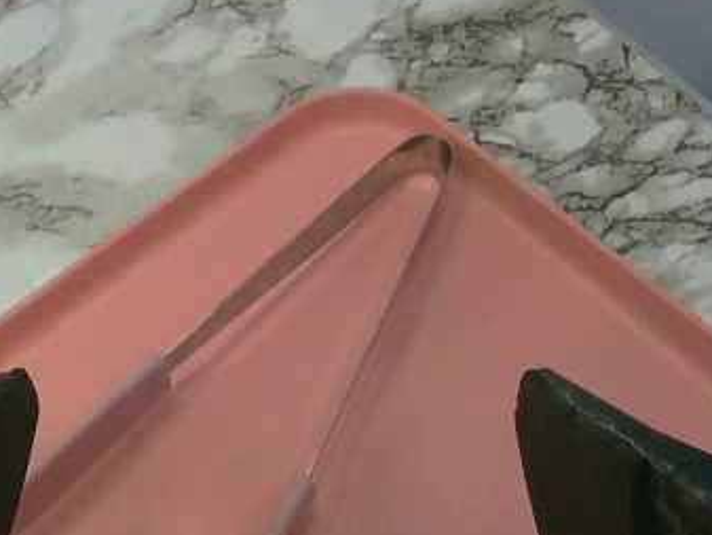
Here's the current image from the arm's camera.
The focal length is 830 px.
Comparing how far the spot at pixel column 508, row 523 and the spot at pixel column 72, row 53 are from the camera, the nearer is the spot at pixel column 508, row 523.
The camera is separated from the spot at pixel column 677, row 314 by 24 cm.
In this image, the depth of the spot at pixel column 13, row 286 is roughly 26 cm.
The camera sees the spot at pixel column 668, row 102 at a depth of 29 cm.
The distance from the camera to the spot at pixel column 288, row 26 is 31 cm.
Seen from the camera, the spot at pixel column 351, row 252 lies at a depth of 26 cm.
